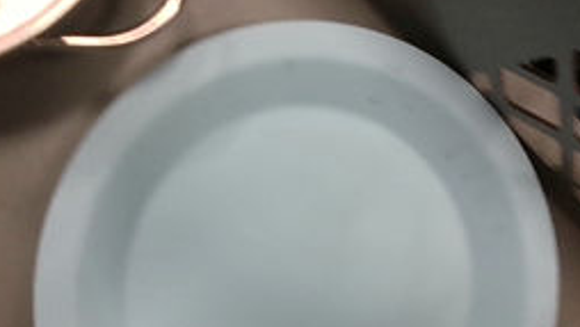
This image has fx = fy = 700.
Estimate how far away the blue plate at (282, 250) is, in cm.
22.1
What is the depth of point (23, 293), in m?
0.210
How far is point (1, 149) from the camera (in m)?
0.207
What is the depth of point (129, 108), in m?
0.201
